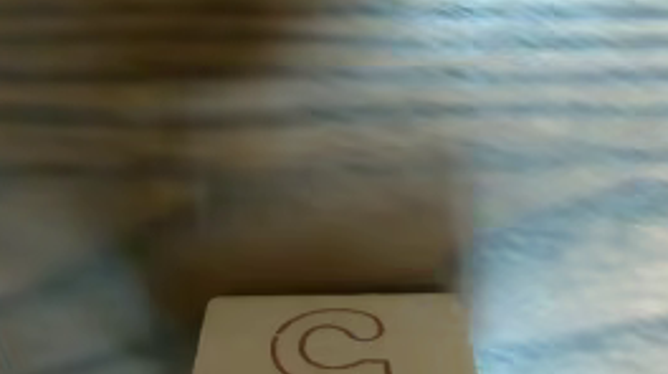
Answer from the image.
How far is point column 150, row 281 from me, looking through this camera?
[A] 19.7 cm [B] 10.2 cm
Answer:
B
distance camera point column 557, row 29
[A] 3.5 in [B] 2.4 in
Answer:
A
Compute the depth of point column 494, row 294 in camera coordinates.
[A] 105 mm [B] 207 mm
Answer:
A
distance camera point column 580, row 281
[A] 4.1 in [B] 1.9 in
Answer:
A
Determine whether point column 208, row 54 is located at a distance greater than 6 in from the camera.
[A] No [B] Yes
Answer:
A
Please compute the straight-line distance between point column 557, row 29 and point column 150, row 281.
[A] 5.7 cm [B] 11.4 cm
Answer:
A
